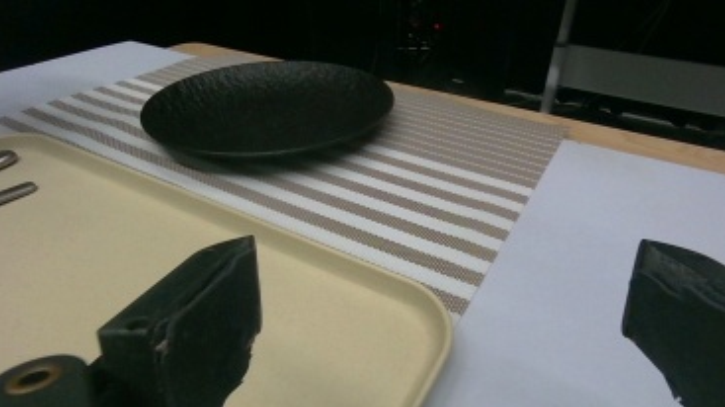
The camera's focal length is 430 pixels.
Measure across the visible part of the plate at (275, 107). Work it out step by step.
Physical size ≈ 20.3 cm
Edges: (141, 121), (392, 96)
Size in pixels = sqrt((392 - 141)^2 + (121 - 96)^2) = 252 px
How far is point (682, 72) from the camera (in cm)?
139.0
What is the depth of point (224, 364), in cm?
7.5
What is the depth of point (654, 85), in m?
1.452
